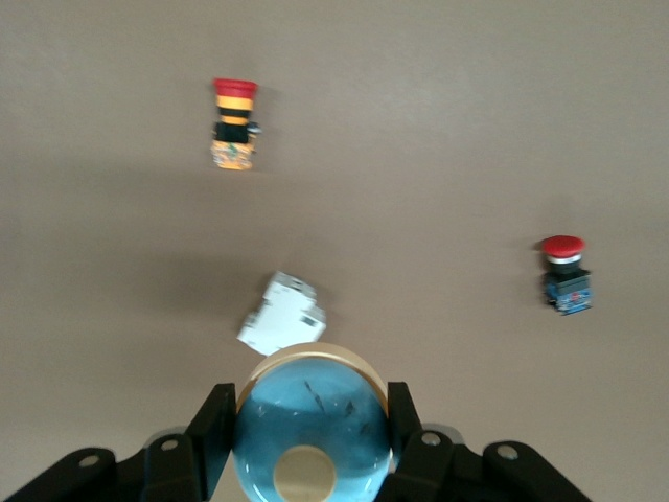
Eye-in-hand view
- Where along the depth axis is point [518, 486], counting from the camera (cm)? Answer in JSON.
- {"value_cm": 9}
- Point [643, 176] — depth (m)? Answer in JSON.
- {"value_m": 0.41}
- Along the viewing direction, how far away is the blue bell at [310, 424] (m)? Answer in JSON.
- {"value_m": 0.13}
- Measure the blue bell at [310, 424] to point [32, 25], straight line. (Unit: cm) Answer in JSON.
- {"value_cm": 42}
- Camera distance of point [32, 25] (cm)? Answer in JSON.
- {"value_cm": 35}
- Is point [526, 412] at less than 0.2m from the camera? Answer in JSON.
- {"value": false}
